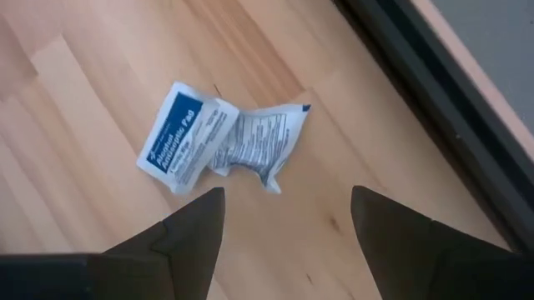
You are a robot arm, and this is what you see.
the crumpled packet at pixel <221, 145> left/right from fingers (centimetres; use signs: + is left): 3.2
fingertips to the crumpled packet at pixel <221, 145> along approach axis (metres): 0.029
